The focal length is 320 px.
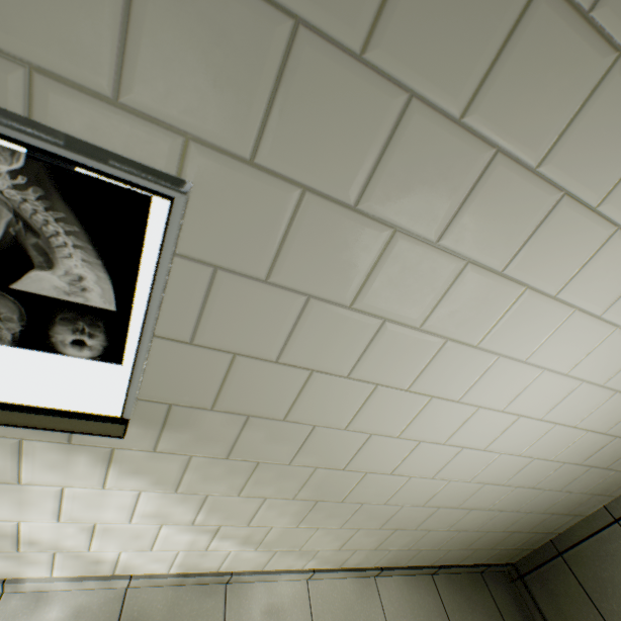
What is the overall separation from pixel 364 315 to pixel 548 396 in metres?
0.99

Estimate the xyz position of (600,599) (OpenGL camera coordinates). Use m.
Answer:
(1.88, -1.87, -2.09)

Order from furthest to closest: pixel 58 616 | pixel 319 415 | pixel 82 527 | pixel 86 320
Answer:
pixel 58 616 > pixel 82 527 > pixel 319 415 > pixel 86 320

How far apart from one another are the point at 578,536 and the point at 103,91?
3448mm

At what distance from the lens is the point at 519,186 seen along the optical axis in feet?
2.61

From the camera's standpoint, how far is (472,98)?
668 mm

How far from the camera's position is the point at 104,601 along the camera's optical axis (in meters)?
1.56

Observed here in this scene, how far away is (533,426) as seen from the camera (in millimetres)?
1453

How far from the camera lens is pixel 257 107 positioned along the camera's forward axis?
0.62 meters

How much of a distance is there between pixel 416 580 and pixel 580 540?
46.5 inches

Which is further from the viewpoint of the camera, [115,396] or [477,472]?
[477,472]

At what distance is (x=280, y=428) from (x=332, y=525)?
0.88 m

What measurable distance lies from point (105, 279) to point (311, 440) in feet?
2.97

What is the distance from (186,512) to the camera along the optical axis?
1369 mm

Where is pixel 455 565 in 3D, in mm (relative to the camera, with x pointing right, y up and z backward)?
(1062, -1868, -2366)

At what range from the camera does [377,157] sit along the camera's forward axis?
702 millimetres

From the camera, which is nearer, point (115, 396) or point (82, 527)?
point (115, 396)

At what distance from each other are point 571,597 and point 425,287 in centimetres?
283

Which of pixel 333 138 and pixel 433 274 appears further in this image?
pixel 433 274

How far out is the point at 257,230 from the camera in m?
0.75

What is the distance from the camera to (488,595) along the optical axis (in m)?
2.40

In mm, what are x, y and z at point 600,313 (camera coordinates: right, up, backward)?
(993, -9, -1103)

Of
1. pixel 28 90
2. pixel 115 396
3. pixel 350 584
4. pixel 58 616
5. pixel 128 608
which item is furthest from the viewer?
pixel 350 584
